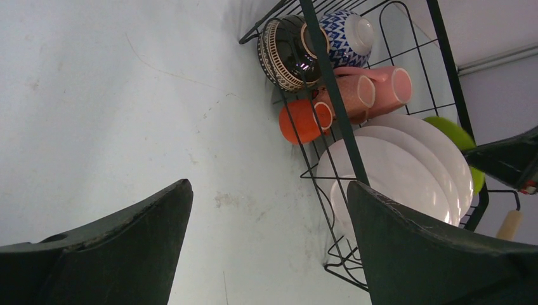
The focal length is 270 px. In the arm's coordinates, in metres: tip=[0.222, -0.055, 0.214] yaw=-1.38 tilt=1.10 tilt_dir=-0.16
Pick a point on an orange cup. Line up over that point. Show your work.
Orange cup: pixel (299, 107)
Spot straight below the gripper: (168, 184)
Error right in the image ~ 0.155 m
Error up in the image ~ 0.103 m
Image right, in the arm's axes = (cos(yaw), sin(yaw)) = (cos(-1.38), sin(-1.38)) = (0.190, -0.982)
Image up, in the arm's axes = (-sin(yaw), cos(yaw)) = (0.982, 0.190)
Move = error right * image right + error up * image up = 0.155 * (0.190, -0.982) + 0.103 * (0.982, 0.190) = (0.131, -0.133) m
Goal = tip + move = (0.222, -0.055) + (0.131, -0.133) = (0.353, -0.188) m
Length of the move = sqrt(0.131**2 + (-0.133)**2) = 0.187 m
Lined up to begin with (within 0.02 m)? 0.187 >= 0.02, so no
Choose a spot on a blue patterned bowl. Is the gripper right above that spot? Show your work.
Blue patterned bowl: pixel (348, 28)
Spot straight below the gripper: (168, 184)
Error right in the image ~ 0.252 m
Error up in the image ~ 0.247 m
Image right, in the arm's axes = (cos(yaw), sin(yaw)) = (cos(-1.38), sin(-1.38)) = (0.190, -0.982)
Image up, in the arm's axes = (-sin(yaw), cos(yaw)) = (0.982, 0.190)
Move = error right * image right + error up * image up = 0.252 * (0.190, -0.982) + 0.247 * (0.982, 0.190) = (0.290, -0.201) m
Goal = tip + move = (0.222, -0.055) + (0.290, -0.201) = (0.512, -0.256) m
Length of the move = sqrt(0.290**2 + (-0.201)**2) = 0.353 m
Lined up (within 0.02 m)? 0.353 >= 0.02, so no
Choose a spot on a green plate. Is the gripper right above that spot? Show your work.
Green plate: pixel (464, 142)
Spot straight below the gripper: (168, 184)
Error right in the image ~ 0.409 m
Error up in the image ~ 0.063 m
Image right, in the arm's axes = (cos(yaw), sin(yaw)) = (cos(-1.38), sin(-1.38)) = (0.190, -0.982)
Image up, in the arm's axes = (-sin(yaw), cos(yaw)) = (0.982, 0.190)
Move = error right * image right + error up * image up = 0.409 * (0.190, -0.982) + 0.063 * (0.982, 0.190) = (0.140, -0.390) m
Goal = tip + move = (0.222, -0.055) + (0.140, -0.390) = (0.362, -0.445) m
Length of the move = sqrt(0.140**2 + (-0.390)**2) = 0.414 m
Lined up (within 0.02 m)? 0.414 >= 0.02, so no
